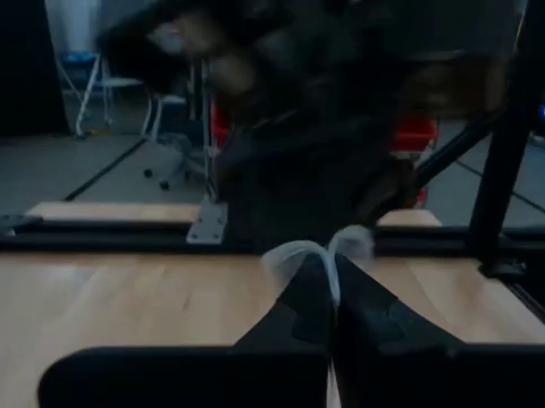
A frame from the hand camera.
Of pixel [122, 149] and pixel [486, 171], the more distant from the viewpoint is pixel [122, 149].
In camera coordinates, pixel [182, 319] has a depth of 41 centimeters.
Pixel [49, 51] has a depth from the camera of 395 centimeters.
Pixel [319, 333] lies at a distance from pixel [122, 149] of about 422 centimeters.
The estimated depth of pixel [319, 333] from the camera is 6 centimeters.
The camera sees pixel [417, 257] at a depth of 55 centimeters.
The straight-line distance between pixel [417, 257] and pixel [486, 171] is 16 centimeters.
